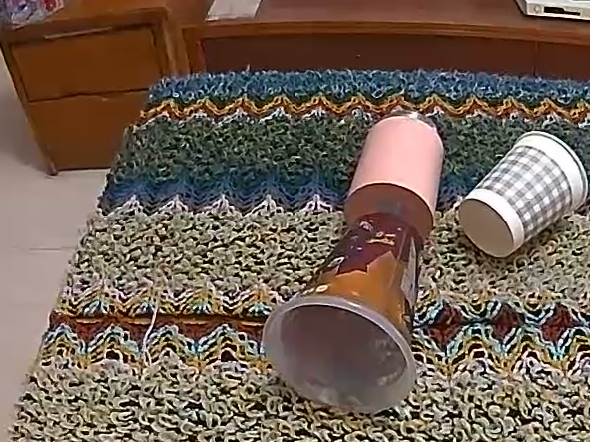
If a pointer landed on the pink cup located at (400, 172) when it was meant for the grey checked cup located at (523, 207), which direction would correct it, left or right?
right

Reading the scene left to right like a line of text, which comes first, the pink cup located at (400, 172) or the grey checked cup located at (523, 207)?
the pink cup

